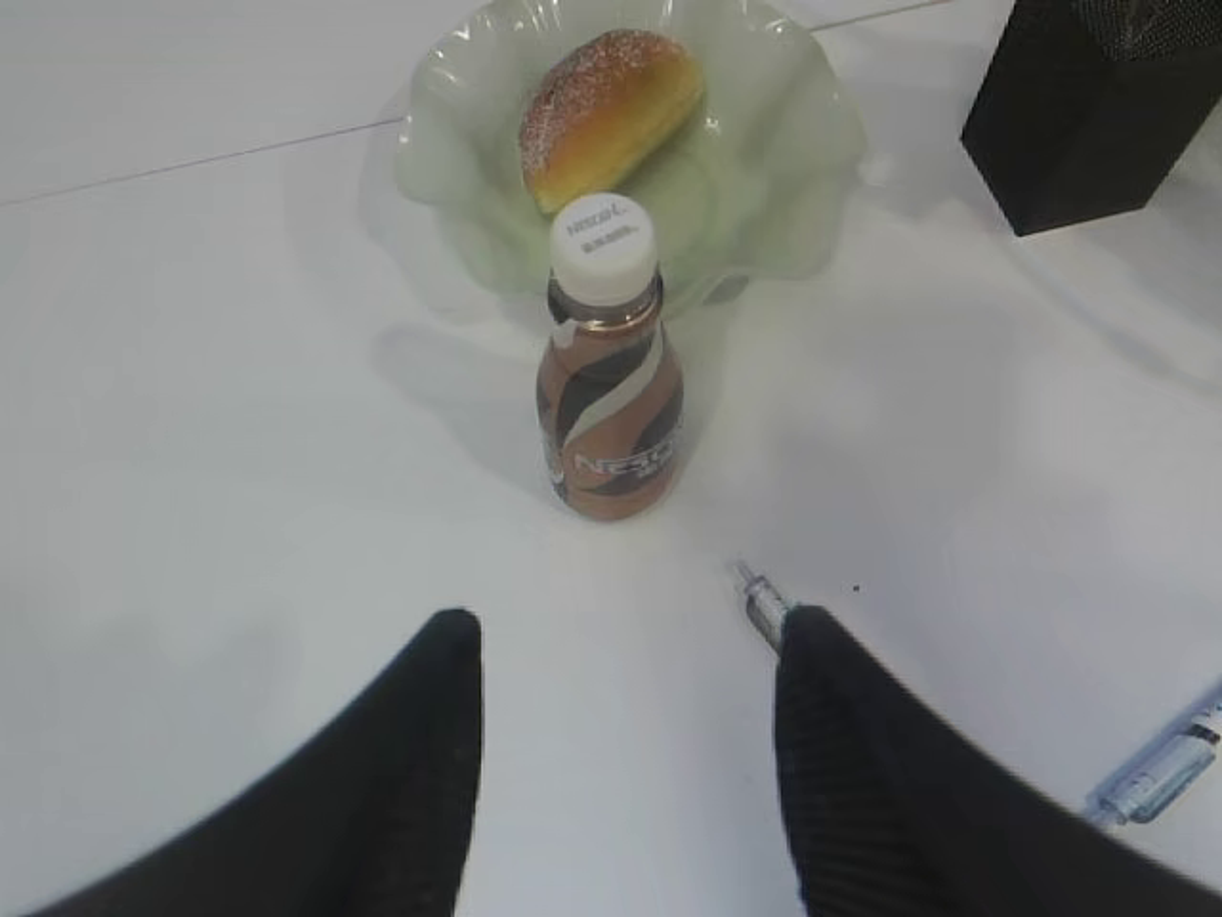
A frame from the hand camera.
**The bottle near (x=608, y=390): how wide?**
roughly 46 millimeters

